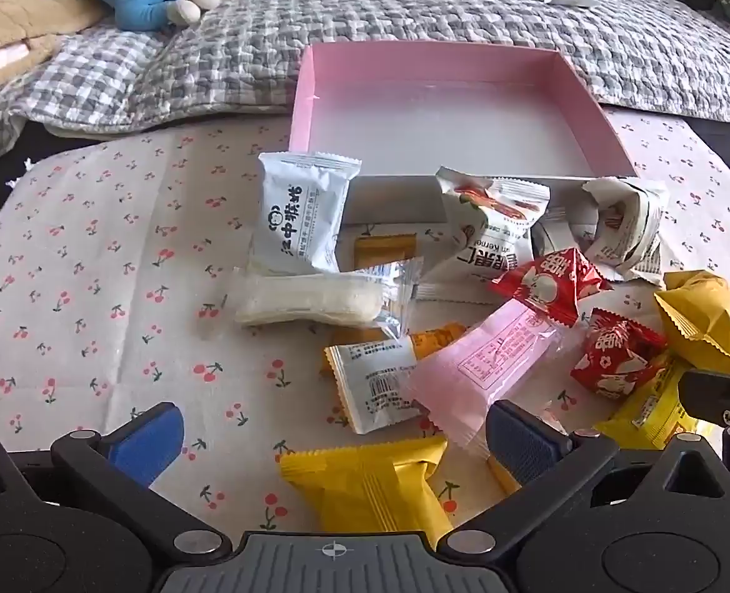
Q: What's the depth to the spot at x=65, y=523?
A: Roughly 6cm.
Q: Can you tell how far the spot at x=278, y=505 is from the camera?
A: I'd estimate 20cm.
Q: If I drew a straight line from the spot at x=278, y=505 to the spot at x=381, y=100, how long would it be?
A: approx 35cm
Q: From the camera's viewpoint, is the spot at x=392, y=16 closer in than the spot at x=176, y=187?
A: no
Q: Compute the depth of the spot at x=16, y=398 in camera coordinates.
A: 23cm or so.
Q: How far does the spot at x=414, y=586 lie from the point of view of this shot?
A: Around 5cm.
